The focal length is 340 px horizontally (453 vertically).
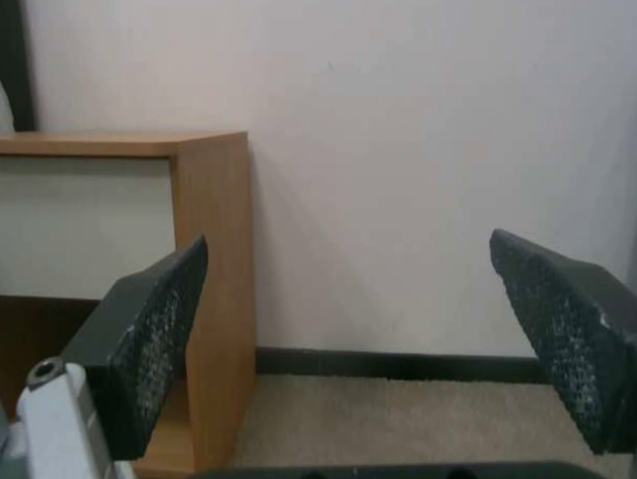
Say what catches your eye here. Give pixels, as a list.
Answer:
- table (213, 264)

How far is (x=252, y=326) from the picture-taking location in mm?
806

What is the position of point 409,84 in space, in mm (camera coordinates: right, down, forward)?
(189, -243, 704)

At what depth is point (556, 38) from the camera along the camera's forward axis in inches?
26.41

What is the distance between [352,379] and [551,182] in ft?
1.840

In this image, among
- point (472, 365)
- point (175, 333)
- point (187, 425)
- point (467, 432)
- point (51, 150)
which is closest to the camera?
point (175, 333)

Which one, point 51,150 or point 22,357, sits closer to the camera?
point 51,150

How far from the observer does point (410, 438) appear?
69.6 centimetres

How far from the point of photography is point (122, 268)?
0.461 meters

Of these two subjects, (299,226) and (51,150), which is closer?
(51,150)

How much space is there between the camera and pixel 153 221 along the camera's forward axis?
1.460 ft

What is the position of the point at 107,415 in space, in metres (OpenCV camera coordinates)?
(-0.048, 0.030, 0.077)

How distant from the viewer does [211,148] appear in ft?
1.756

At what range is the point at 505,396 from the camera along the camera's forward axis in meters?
0.793

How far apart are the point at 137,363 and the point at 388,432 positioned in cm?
70.8

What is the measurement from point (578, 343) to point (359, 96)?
2.220 ft

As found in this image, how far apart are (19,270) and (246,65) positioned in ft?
1.551

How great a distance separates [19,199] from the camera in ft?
1.484
